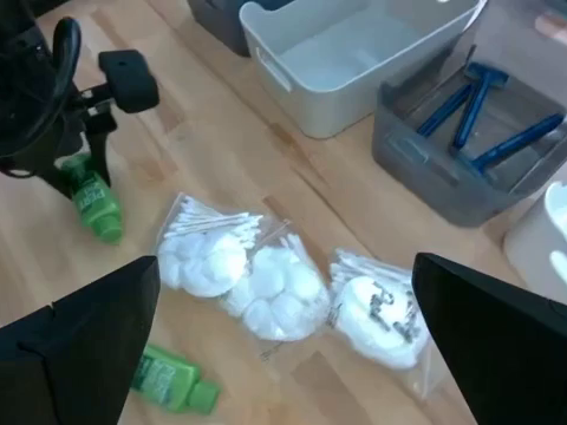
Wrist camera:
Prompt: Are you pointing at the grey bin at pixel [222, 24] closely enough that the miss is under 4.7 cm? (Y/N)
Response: N

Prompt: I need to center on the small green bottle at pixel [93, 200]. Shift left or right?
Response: Left

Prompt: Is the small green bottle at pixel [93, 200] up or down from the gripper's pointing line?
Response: Down

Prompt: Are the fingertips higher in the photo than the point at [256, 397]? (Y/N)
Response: Y

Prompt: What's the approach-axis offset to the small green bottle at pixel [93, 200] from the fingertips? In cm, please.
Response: 23.3 cm

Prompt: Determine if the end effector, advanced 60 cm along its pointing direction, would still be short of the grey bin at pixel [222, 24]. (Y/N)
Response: N

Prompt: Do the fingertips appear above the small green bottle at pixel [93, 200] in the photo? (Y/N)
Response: N

